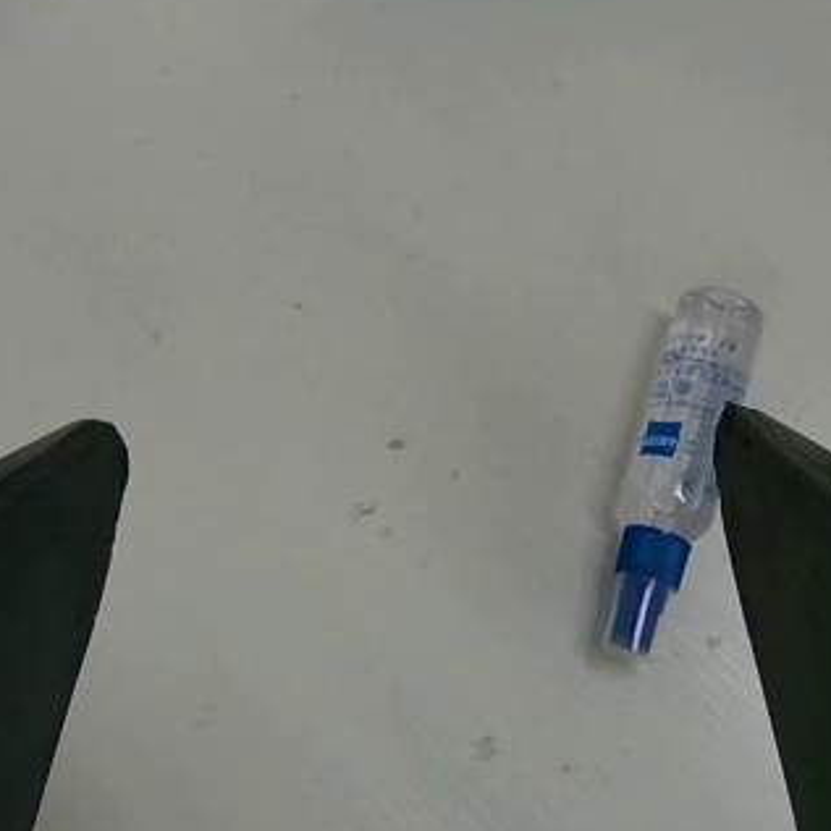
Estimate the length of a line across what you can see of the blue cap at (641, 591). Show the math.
Physical size: about 3.8 cm
Endpoints: (626, 647), (659, 531)
Size in pixels = sqrt((659 - 626)^2 + (647 - 531)^2) = 121 px
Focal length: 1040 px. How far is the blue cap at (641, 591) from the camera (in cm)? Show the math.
Distance = focal length * physical size / size in pixels = 1040 * 3.8 / 121 = 32.7 cm
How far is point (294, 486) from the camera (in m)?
0.378
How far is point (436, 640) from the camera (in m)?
0.351
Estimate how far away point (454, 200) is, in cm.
42.8
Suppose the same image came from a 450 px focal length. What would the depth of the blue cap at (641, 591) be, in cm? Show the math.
Distance = focal length * physical size / size in pixels = 450 * 3.8 / 121 = 14.1 cm
